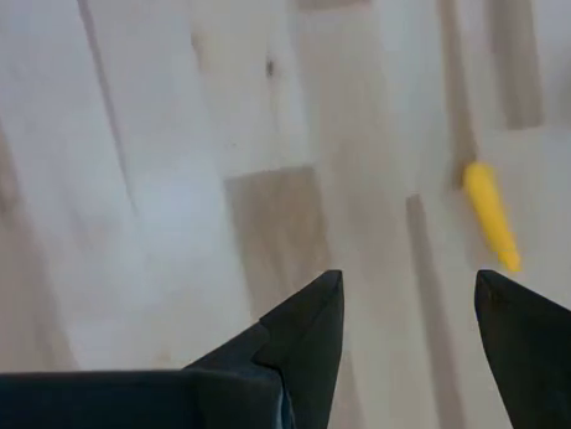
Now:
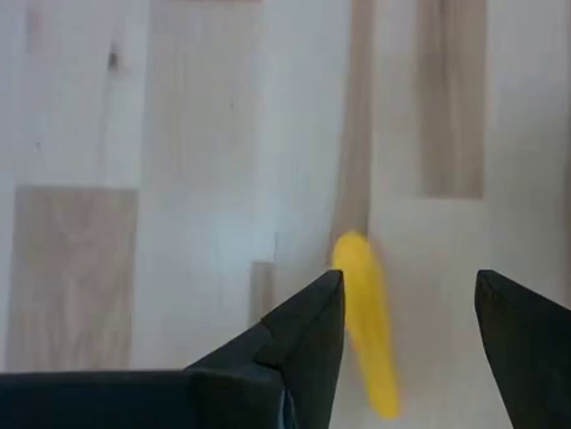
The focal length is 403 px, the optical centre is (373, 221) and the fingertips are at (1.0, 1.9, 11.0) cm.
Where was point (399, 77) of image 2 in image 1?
[478, 47]
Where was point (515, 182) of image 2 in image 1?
[562, 111]
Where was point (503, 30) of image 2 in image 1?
[541, 1]
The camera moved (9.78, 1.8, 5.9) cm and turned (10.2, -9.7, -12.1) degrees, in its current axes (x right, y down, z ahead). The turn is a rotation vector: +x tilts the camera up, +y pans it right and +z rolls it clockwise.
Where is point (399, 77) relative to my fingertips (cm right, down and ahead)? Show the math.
Same point in image 1: (478, 47)
Lens distortion: small
Corrected for the turn = (478, 47) rotated by (-10.2, 9.7, 12.1) degrees = (574, 151)
Disparity in x = 574 - 399 = 175 px
Pixels from centre = 574 - 373 = 201 px
Depth = (focal length * move right - pixels from centre * move ahead) / disparity = (403 * 9.78 - 201 * 5.9) / 175 = (3941.34 - 1185.9) / 175 = 2755.44 / 175 = 15.7 cm
Right of the camera = (x - centre x) * depth / focal length = (399 - 373) * 15.7 / 403 = 1.0 cm
Down from the camera = (y - centre y) * depth / focal length = (77 - 221) * 15.7 / 403 = -5.6 cm
Offset = (right, down, depth) - fingertips = (1.0, -5.6, 15.7) - (1.0, 1.9, 11.0) = (0.0, -7.5, 4.7) cm
Between the fingers? no
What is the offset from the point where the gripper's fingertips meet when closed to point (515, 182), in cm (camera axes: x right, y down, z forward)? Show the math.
Same point in image 1: (562, 111)
Lens distortion: small
Corrected for the turn = (562, 111) rotated by (-10.2, 9.7, 12.1) degrees = (660, 230)
Disparity in x = 660 - 515 = 145 px
Pixels from centre = 660 - 373 = 287 px
Depth = (focal length * move right - pixels from centre * move ahead) / disparity = (403 * 9.78 - 287 * 5.9) / 145 = (3941.34 - 1693.3) / 145 = 2248.04 / 145 = 15.5 cm
Right of the camera = (x - centre x) * depth / focal length = (515 - 373) * 15.5 / 403 = 5.5 cm
Down from the camera = (y - centre y) * depth / focal length = (182 - 221) * 15.5 / 403 = -1.5 cm
Offset = (right, down, depth) - fingertips = (5.5, -1.5, 15.5) - (1.0, 1.9, 11.0) = (4.5, -3.4, 4.5) cm
Between the fingers? no
